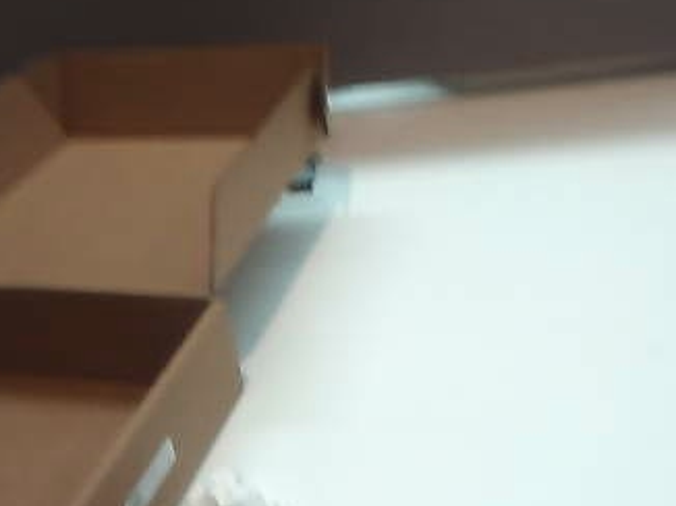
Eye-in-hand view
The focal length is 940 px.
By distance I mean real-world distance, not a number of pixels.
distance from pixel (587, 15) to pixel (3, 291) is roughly 459 millimeters
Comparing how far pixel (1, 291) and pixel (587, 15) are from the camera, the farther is pixel (587, 15).
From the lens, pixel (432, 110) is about 754 millimeters away.
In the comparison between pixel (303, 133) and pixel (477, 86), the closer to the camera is pixel (303, 133).
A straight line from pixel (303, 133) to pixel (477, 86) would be 249 millimeters long.
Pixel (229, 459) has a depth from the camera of 454 millimeters.
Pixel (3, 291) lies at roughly 510 millimeters from the camera.
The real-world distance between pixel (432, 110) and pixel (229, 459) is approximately 389 millimeters.
